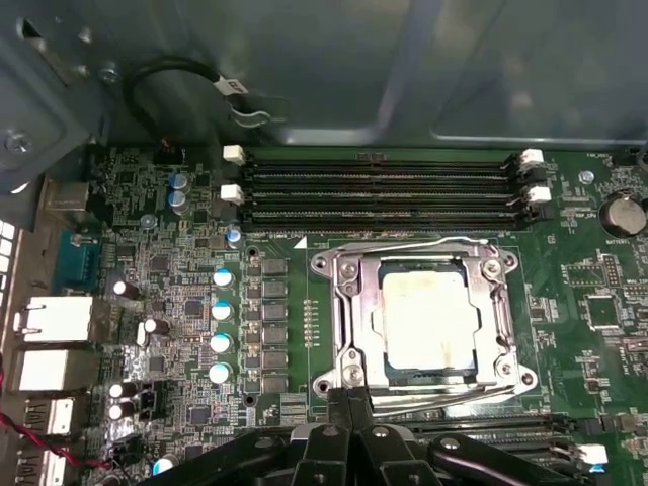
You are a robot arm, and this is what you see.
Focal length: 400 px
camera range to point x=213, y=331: 7.1 inches
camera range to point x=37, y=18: 4.6 inches
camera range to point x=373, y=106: 7.3 inches
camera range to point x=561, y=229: 8.2 inches
